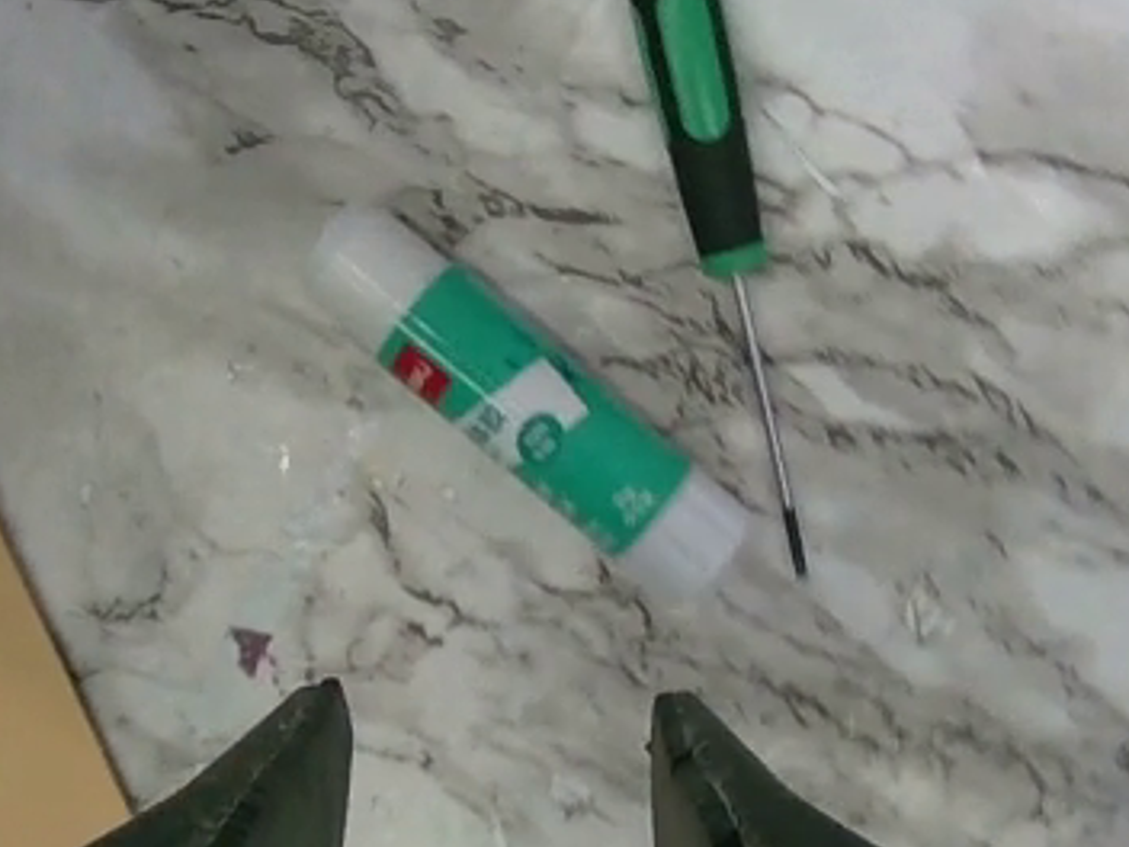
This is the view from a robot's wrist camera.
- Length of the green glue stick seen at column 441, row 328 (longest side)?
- 8 cm
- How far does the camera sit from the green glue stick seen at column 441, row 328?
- 18 cm
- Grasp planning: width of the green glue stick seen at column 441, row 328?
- 2 cm
